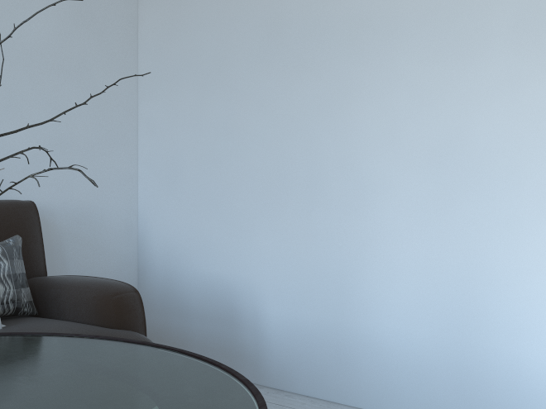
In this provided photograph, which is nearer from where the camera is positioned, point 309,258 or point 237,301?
point 309,258

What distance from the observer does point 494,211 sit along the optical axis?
104 inches

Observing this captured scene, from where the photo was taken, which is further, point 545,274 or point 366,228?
point 366,228

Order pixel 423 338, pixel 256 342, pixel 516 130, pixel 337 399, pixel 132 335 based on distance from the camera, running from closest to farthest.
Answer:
1. pixel 132 335
2. pixel 516 130
3. pixel 423 338
4. pixel 337 399
5. pixel 256 342

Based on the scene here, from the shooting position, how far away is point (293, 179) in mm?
3116

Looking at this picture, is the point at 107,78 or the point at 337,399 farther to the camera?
the point at 107,78

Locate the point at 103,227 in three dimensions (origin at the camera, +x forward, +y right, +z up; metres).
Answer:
(3.46, -0.81, -0.11)

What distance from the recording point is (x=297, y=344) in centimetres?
314

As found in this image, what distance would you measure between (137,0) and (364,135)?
143 cm

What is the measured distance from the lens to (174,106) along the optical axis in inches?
137

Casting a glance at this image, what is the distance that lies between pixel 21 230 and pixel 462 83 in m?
1.73

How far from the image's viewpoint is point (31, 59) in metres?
3.09

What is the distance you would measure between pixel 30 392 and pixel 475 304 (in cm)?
170

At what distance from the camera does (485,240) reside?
8.74 feet

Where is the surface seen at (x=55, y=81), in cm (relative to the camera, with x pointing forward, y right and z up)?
(320, -96, 54)

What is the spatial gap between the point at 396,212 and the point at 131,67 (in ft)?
5.06

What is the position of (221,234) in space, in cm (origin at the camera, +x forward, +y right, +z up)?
(335, -24, -14)

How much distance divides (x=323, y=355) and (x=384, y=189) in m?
0.75

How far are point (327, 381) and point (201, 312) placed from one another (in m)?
0.71

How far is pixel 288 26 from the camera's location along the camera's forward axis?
3099 millimetres

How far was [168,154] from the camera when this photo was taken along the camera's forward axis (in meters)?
3.52

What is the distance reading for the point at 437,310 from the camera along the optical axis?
109 inches

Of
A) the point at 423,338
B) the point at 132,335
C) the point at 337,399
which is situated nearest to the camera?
the point at 132,335
